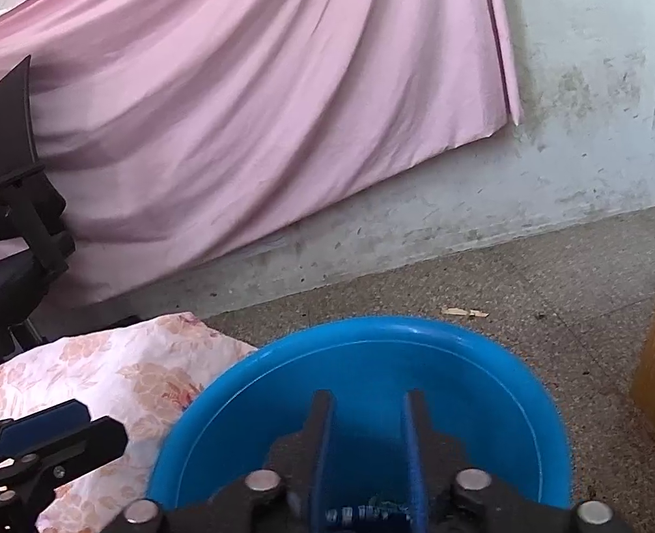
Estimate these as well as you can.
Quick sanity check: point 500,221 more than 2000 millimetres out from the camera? Nope
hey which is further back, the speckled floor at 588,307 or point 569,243 Point 569,243
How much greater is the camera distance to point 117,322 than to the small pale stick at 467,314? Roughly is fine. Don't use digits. Two hundred forty-two millimetres
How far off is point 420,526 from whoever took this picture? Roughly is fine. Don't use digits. Sixty-seven millimetres
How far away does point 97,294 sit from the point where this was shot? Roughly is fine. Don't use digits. One thousand seventy millimetres
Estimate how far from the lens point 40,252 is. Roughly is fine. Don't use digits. Seven hundred one millimetres
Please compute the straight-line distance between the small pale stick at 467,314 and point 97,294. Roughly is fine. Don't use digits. One thousand sixty-two millimetres
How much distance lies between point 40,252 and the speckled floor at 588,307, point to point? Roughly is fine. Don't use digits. One thousand two hundred ninety-one millimetres
